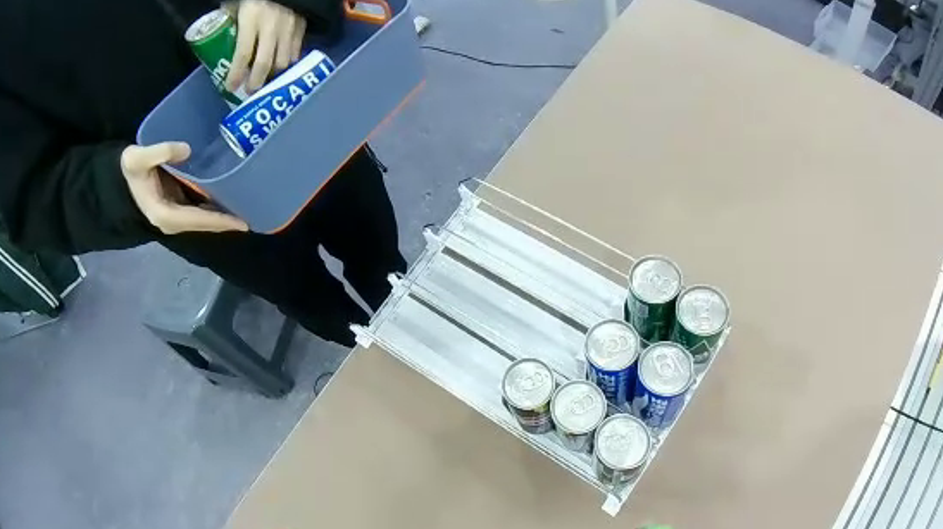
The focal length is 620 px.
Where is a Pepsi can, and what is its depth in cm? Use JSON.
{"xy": [664, 374], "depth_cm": 53.7}
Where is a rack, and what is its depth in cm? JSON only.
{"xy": [499, 292], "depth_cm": 75.0}
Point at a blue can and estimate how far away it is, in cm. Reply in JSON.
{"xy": [266, 111], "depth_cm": 56.5}
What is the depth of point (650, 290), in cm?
56.7
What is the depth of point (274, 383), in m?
1.710
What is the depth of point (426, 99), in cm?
209.0
